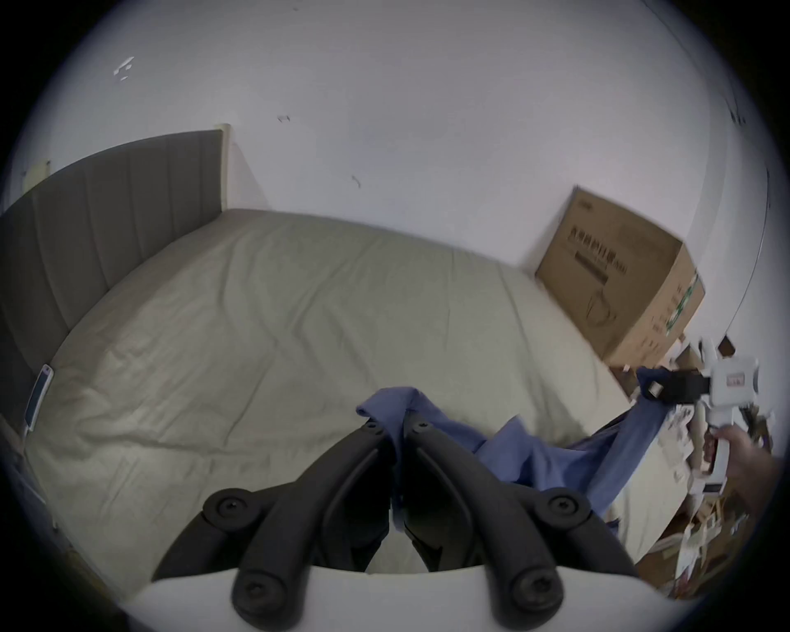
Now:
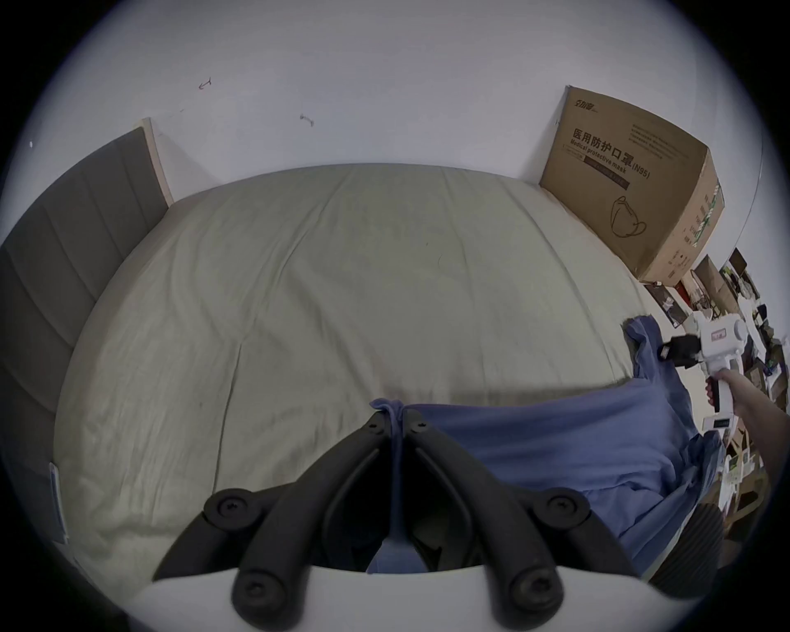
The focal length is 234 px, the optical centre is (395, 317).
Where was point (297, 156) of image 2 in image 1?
[341, 209]
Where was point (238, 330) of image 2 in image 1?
[282, 326]
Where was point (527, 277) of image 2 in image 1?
[492, 343]
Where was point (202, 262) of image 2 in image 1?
[256, 271]
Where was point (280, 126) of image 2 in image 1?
[334, 179]
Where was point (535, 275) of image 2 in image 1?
[500, 342]
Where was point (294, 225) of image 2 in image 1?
[332, 267]
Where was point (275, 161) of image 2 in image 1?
[322, 207]
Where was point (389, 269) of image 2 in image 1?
[394, 317]
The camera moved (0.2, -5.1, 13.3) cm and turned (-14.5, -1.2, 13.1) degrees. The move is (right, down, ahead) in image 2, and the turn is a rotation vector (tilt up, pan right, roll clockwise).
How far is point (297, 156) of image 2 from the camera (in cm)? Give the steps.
In image 1: (341, 209)
Lens distortion: too large to triangulate
Depth by eye ~ 61.2 cm
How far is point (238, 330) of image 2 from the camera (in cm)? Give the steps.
In image 1: (282, 326)
Lens distortion: too large to triangulate
Depth by eye ~ 24.1 cm
